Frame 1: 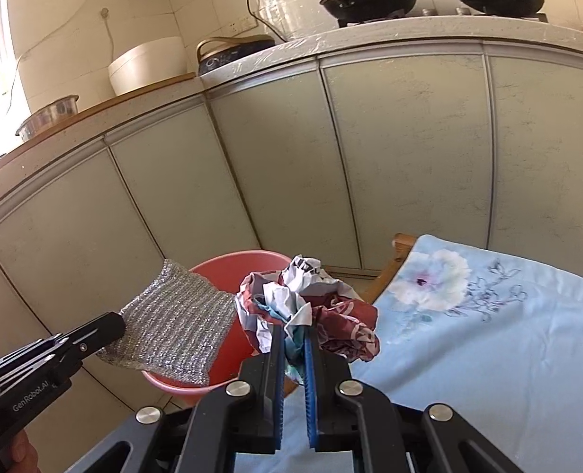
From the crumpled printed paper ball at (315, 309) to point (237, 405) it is 6.0 cm.
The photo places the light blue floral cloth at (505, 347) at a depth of 18.5 cm.
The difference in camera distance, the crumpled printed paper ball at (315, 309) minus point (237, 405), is 5.3 cm.
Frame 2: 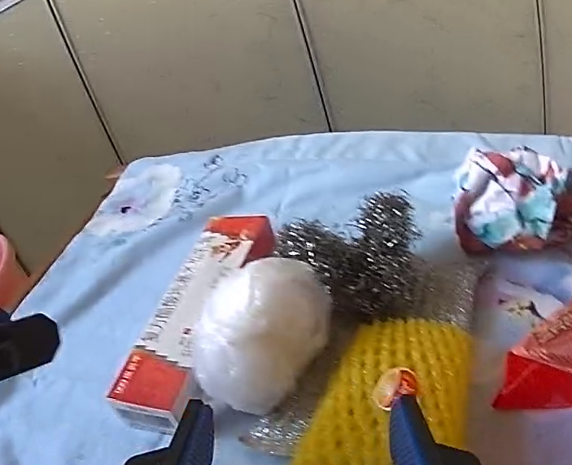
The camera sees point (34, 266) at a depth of 109.3 cm.
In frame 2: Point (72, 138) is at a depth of 89.3 cm.
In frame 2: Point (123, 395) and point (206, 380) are 5.0 cm apart.
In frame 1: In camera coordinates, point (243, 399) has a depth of 7.0 cm.
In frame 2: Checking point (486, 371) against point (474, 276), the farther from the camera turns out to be point (474, 276).
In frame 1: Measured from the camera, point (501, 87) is 45.0 cm away.
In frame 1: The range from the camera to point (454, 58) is 47.0 cm.
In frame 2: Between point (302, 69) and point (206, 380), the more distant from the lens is point (302, 69).
